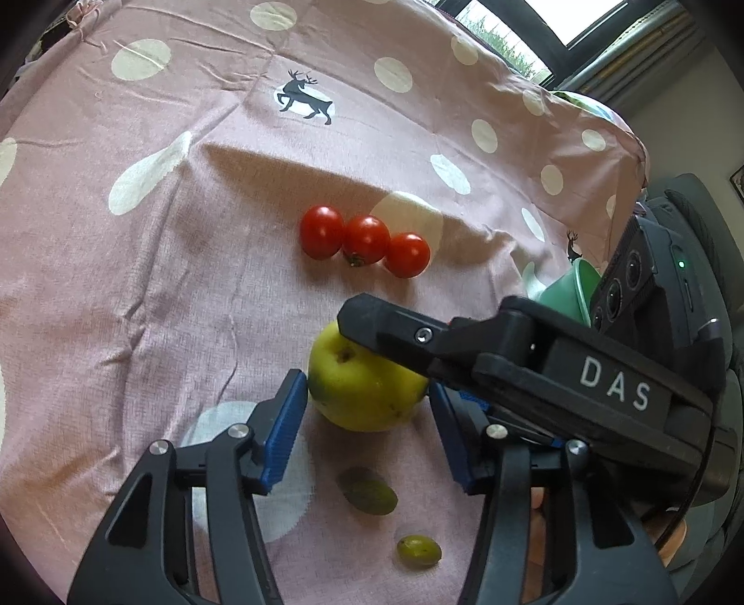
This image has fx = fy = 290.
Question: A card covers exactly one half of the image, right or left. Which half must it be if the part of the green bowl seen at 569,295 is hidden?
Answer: right

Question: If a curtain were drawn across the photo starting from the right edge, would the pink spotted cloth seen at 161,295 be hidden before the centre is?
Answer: no

